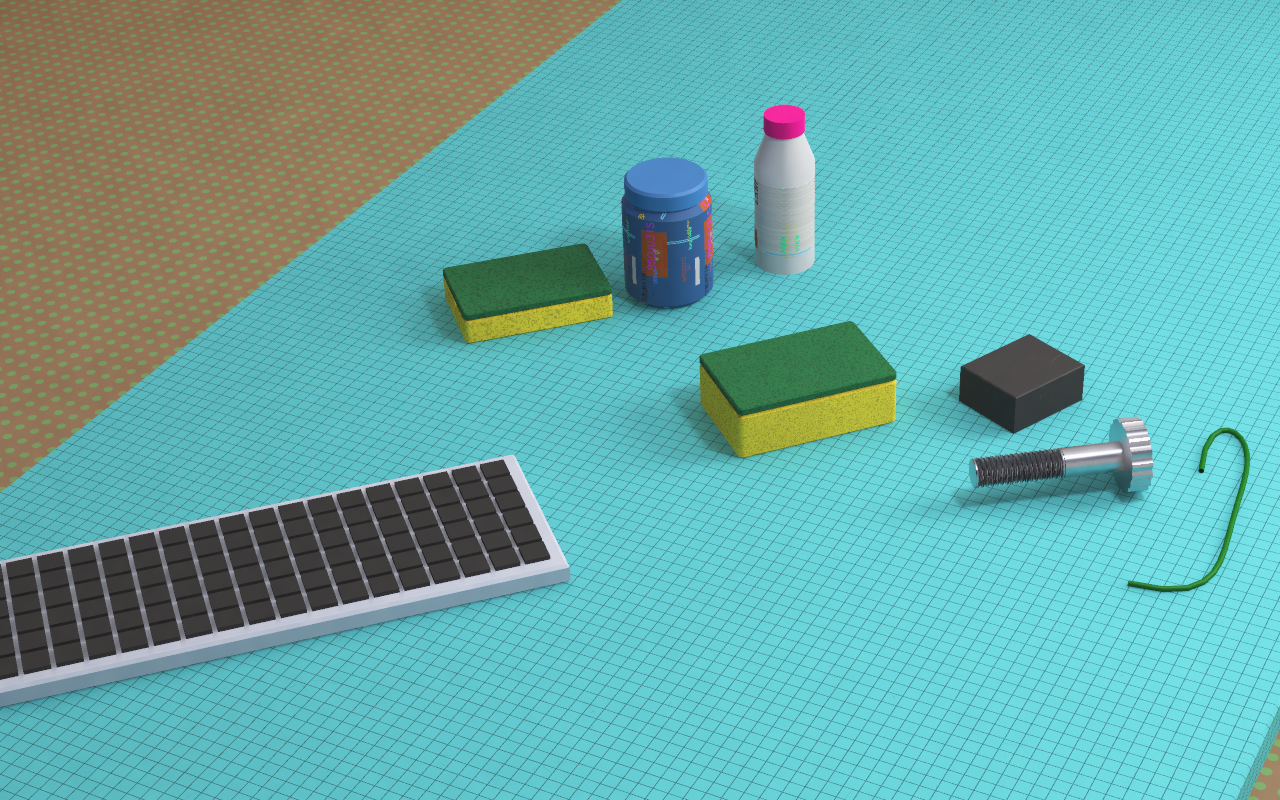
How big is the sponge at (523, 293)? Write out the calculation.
Real size ~ 11.5 cm
Opposite edges: (450, 307), (606, 278)
Size in pixels = sqrt((606 - 450)**2 + (307 - 278)**2) = 159 px
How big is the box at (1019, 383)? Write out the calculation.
Real size ~ 7.7 cm
Opposite edges: (970, 407), (1073, 359)
Size in pixels = sqrt((1073 - 970)**2 + (407 - 359)**2) = 114 px
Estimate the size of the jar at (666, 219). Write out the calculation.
Real size ~ 10.8 cm
Opposite edges: (665, 158), (669, 308)
Size in pixels = sqrt((669 - 665)**2 + (308 - 158)**2) = 150 px
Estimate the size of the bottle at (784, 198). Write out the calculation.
Real size ~ 12.8 cm
Opposite edges: (784, 105), (784, 274)
Size in pixels = 274 - 105 = 169 px
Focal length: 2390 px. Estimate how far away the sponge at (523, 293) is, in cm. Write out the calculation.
Depth = focal length * real size / size in pixels = 2390 * 11.5 / 159 = 172.9 cm
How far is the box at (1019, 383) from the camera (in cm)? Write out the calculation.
Depth = focal length * real size / size in pixels = 2390 * 7.7 / 114 = 161.4 cm
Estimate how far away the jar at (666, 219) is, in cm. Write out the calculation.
Depth = focal length * real size / size in pixels = 2390 * 10.8 / 150 = 172.1 cm
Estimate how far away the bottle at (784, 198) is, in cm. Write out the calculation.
Depth = focal length * real size / size in pixels = 2390 * 12.8 / 169 = 181.0 cm
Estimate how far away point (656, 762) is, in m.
1.33
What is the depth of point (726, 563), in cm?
148.5
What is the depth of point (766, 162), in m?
1.74
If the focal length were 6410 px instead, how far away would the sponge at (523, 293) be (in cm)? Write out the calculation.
Depth = focal length * real size / size in pixels = 6410 * 11.5 / 159 = 463.6 cm
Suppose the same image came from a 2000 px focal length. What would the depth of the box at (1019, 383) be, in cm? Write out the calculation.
Depth = focal length * real size / size in pixels = 2000 * 7.7 / 114 = 135.1 cm
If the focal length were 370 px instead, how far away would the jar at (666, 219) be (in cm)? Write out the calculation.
Depth = focal length * real size / size in pixels = 370 * 10.8 / 150 = 26.6 cm
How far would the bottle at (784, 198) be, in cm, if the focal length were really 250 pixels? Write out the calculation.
Depth = focal length * real size / size in pixels = 250 * 12.8 / 169 = 18.9 cm
